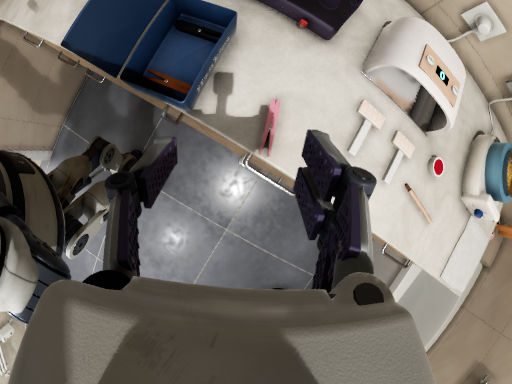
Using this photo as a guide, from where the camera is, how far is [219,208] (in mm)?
1202

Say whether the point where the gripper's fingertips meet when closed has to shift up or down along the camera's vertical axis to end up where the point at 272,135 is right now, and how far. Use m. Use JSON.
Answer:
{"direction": "up", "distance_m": 0.069}

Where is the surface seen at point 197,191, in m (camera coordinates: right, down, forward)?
(-0.305, -0.003, 1.178)

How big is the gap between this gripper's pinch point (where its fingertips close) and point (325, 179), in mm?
51

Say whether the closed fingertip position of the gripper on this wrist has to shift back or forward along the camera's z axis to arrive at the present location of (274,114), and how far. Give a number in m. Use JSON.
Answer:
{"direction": "forward", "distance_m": 0.203}

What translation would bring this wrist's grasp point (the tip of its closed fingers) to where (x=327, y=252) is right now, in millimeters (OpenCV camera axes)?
(39, 39, -41)

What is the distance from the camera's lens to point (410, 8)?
1.102ft

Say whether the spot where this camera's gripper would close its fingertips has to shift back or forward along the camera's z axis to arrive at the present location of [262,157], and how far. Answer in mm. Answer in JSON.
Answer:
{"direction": "forward", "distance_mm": 222}

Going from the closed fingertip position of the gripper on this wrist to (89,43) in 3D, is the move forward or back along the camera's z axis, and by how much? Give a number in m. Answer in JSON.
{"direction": "forward", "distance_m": 0.046}

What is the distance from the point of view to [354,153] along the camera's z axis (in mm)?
353

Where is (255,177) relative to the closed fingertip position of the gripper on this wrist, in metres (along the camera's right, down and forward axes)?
(0.008, -0.061, 1.070)

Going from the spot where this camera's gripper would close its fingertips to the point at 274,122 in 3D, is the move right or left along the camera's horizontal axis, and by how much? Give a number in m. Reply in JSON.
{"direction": "right", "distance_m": 0.038}

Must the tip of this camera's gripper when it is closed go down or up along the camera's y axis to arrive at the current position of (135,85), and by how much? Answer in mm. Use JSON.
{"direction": "up", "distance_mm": 131}

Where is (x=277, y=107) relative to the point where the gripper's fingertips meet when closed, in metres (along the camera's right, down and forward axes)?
(0.043, -0.112, 0.202)

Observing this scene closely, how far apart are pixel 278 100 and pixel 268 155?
0.283 ft

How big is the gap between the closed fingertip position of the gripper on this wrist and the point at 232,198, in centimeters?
107.9

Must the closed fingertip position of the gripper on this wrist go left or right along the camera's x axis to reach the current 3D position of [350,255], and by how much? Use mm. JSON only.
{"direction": "right", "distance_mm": 36}

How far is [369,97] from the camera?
1.166 feet
